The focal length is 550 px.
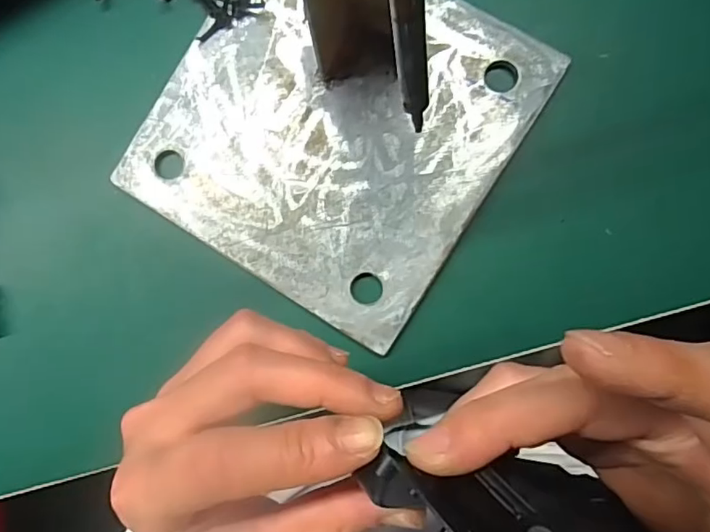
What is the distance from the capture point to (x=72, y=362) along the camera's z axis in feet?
1.074

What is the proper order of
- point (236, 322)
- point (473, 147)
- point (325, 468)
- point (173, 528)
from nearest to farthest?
point (325, 468) < point (173, 528) < point (236, 322) < point (473, 147)

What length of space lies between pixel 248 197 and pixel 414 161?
98 mm

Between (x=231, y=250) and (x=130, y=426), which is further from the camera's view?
(x=231, y=250)

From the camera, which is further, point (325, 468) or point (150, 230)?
point (150, 230)

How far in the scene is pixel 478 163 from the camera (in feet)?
1.030

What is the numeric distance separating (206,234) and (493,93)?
0.183 meters

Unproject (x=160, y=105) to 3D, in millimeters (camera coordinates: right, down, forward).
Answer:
(-118, -98, 319)

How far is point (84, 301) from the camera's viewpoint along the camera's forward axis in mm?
324

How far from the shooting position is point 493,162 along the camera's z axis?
0.315 metres

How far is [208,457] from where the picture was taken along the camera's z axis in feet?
0.472

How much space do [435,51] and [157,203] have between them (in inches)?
7.28

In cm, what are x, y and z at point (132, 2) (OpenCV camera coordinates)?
(-14.1, -16.7, 33.0)

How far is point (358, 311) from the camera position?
0.314 metres

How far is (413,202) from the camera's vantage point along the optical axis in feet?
1.034

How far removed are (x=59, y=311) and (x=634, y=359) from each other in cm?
31.8

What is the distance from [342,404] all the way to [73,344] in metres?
0.228

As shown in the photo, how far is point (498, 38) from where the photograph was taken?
1.039 feet

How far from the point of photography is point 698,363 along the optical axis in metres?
0.131

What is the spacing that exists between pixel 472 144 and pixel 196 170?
16.0 centimetres

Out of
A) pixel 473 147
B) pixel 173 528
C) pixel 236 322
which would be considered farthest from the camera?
pixel 473 147

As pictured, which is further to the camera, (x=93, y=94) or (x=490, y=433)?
(x=93, y=94)

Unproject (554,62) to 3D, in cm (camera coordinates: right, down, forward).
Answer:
(10.9, -11.3, 31.5)
